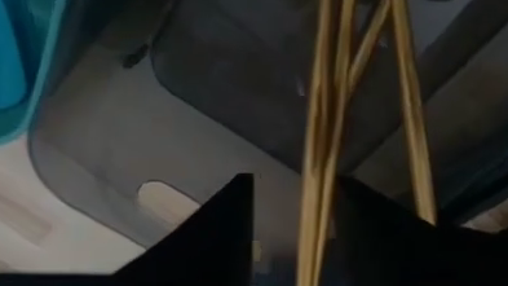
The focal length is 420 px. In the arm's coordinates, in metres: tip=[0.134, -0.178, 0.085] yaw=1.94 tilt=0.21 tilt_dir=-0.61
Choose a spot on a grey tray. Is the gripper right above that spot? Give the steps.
Grey tray: pixel (233, 57)
Where the gripper would land: (313, 123)
Gap right in the picture ≈ -0.043 m
Gap up in the picture ≈ 0.005 m
Picture right, in the arm's axes = (cos(yaw), sin(yaw)) = (cos(1.94), sin(1.94)) = (-0.361, 0.933)
Picture up, in the arm's axes = (-sin(yaw), cos(yaw)) = (-0.933, -0.361)
Move = gap right × picture right + gap up × picture up = -0.043 × (-0.361, 0.933) + 0.005 × (-0.933, -0.361) = (0.011, -0.042) m
New position = tip + move = (0.134, -0.178) + (0.011, -0.042) = (0.145, -0.220) m
Length of the move = √(0.011² + (-0.042)²) = 0.043 m
Lined up (within 0.02 m)? 0.043 ≥ 0.02, so no
